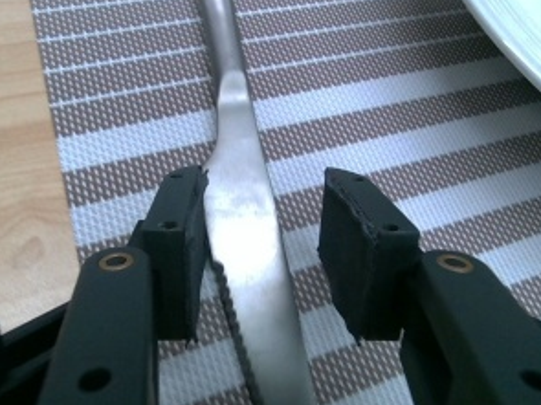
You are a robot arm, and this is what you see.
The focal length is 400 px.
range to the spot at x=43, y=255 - 10 centimetres
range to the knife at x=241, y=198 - 10 centimetres
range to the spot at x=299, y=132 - 13 centimetres
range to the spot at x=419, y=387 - 7 centimetres
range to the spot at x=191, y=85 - 13 centimetres
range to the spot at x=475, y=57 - 16 centimetres
